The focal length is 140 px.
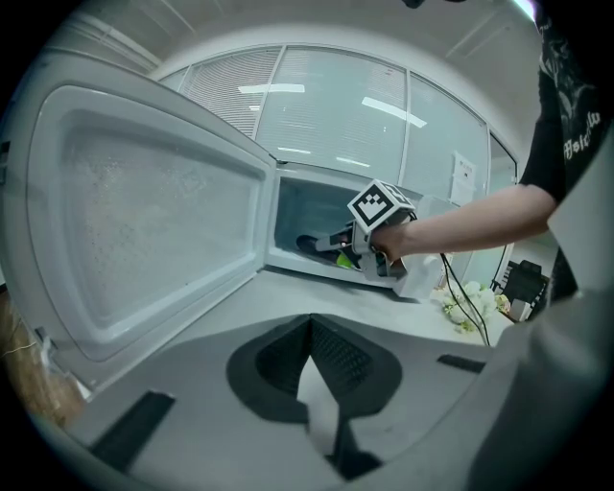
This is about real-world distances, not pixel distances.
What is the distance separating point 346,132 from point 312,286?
1029 mm

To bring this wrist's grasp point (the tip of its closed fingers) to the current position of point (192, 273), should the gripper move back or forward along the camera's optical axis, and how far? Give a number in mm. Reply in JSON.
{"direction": "forward", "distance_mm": 38}

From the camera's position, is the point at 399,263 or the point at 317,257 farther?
the point at 317,257

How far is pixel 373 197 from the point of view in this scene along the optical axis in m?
0.210

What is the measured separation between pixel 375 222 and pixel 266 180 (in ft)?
0.667

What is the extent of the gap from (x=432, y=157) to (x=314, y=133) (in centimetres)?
92.6

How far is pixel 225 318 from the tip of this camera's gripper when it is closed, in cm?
15.2

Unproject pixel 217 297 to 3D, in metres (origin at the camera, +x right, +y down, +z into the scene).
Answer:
(-0.136, 0.079, 0.188)

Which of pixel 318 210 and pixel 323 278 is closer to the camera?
pixel 323 278

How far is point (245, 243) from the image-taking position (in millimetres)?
252

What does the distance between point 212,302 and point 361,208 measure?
0.885ft

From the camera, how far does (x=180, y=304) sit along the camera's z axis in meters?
0.126

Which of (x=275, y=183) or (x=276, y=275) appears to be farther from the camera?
(x=276, y=275)

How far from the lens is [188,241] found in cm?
13.5

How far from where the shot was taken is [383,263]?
22.9 cm

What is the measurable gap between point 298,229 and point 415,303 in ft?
1.529

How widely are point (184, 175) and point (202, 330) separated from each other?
18.4 cm

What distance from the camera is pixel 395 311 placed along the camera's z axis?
0.868 feet

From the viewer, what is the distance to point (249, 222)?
0.827 ft

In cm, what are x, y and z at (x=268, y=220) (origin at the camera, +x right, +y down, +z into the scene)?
(-8.5, -5.3, 29.8)

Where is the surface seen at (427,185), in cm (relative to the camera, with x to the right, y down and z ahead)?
(90.9, -45.5, 87.7)

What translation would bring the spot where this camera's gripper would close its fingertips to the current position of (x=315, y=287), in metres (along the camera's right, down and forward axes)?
(0.007, 0.042, 0.206)

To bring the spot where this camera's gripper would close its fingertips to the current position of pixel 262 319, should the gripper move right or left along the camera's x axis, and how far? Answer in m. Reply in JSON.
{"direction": "left", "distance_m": 0.076}

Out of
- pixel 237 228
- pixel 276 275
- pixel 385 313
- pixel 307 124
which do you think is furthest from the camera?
pixel 307 124

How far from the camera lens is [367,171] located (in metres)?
0.885

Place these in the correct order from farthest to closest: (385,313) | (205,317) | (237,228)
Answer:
(385,313)
(237,228)
(205,317)

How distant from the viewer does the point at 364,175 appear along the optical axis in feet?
2.930
